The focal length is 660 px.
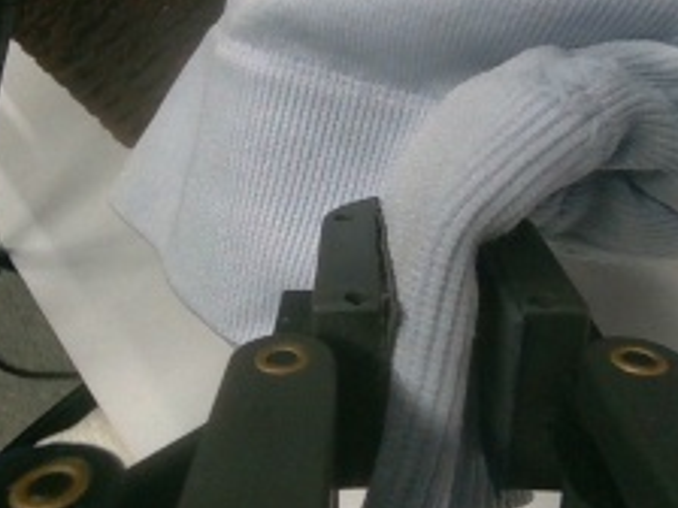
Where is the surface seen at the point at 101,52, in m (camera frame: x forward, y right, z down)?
(0.279, -0.101, -0.086)

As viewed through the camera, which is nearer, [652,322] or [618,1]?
[618,1]

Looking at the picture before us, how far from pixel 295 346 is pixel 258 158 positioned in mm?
60

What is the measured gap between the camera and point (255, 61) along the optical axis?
12.4cm

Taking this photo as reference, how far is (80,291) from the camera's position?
0.304 m

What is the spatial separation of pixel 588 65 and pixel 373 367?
2.06 inches

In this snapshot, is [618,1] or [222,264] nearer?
[618,1]

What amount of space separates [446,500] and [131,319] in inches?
8.89

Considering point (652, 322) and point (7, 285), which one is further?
point (7, 285)

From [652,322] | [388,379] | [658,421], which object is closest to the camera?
[658,421]

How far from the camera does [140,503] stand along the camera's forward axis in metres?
0.065

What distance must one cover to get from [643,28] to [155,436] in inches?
8.79

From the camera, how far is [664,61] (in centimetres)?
9.4

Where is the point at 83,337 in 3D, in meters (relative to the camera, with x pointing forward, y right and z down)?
(0.292, -0.111, 0.036)

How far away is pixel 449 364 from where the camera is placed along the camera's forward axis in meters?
0.082

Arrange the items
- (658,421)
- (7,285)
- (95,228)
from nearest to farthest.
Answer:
(658,421) < (95,228) < (7,285)

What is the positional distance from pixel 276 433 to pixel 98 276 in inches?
10.35

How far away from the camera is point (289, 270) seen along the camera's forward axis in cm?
12.5

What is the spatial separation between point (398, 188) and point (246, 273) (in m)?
0.042

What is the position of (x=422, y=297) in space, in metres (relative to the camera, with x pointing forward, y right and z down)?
(0.084, 0.011, 0.006)

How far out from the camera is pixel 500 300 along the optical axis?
3.13 inches

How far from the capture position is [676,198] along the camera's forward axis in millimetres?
102

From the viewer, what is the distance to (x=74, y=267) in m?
0.311
